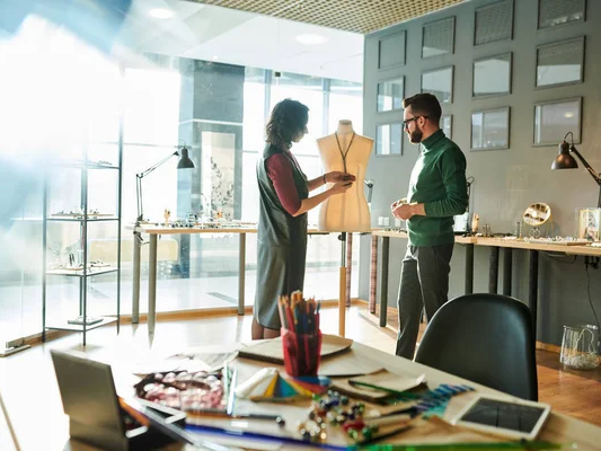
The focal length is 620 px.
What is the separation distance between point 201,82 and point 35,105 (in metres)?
2.47

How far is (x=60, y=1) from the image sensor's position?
474cm

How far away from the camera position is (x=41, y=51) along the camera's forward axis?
14.6 feet

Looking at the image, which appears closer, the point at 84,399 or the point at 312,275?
the point at 84,399

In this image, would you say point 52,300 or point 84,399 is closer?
point 84,399

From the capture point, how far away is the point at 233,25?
6348mm

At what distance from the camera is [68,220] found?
4.68 m

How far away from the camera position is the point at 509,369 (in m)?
1.65

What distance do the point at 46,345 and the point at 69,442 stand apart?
3953 mm

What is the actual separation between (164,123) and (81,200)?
1757mm

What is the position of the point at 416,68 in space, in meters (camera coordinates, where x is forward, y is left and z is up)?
(6.14, -1.15, 1.55)

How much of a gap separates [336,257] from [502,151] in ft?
11.2

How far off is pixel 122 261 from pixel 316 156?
3549 mm

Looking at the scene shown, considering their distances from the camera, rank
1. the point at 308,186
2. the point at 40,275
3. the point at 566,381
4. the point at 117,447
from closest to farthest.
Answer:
the point at 117,447
the point at 308,186
the point at 566,381
the point at 40,275

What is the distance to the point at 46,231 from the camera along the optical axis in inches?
190

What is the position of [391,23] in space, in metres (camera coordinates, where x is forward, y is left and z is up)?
(6.38, -0.94, 2.07)

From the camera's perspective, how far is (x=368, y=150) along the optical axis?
3640mm

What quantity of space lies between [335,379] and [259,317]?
67.0 inches

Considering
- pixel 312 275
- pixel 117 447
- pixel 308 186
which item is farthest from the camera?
pixel 312 275

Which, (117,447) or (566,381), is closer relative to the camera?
(117,447)

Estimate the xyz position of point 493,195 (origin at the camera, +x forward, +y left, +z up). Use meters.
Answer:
(5.28, -1.64, 0.25)

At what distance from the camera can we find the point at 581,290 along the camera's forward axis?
4609 mm

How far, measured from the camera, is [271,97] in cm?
786
